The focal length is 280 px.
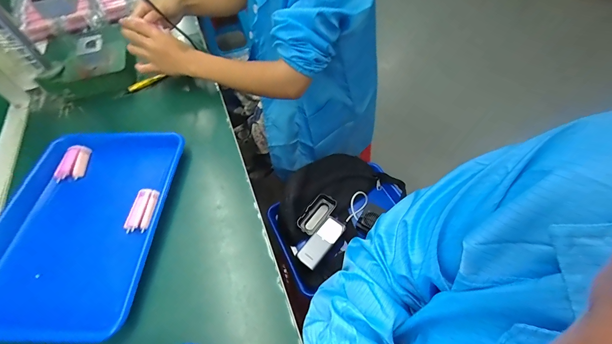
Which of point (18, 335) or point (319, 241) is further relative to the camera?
point (319, 241)

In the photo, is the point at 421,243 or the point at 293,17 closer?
the point at 421,243

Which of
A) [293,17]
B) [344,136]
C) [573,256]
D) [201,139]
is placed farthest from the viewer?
[344,136]

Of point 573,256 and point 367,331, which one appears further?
point 367,331

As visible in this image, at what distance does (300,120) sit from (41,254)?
24.07 inches

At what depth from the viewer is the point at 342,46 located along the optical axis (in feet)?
2.175

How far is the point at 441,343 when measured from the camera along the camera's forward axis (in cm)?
28.1

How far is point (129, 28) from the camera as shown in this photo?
59.5 centimetres

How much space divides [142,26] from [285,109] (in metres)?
0.374

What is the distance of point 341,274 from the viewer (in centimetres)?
38.9

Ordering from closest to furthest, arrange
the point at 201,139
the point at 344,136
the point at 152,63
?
the point at 152,63
the point at 201,139
the point at 344,136

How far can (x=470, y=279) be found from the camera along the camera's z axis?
0.226 meters

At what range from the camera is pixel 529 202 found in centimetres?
19.0

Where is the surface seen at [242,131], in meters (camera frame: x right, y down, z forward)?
(-0.188, -0.121, 0.843)

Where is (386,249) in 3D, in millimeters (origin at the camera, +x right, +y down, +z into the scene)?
(101, 98, 360)

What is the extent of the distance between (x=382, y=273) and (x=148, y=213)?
1.174 ft

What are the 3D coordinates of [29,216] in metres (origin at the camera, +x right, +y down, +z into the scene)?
(-0.443, 0.071, 0.456)

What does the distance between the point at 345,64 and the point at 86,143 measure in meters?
0.584

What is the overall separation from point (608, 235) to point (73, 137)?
2.341 ft

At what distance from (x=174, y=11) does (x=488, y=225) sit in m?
0.778

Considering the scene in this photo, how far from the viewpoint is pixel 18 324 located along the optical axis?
1.192ft

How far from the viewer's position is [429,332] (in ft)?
1.015

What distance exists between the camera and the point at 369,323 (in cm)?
32.6
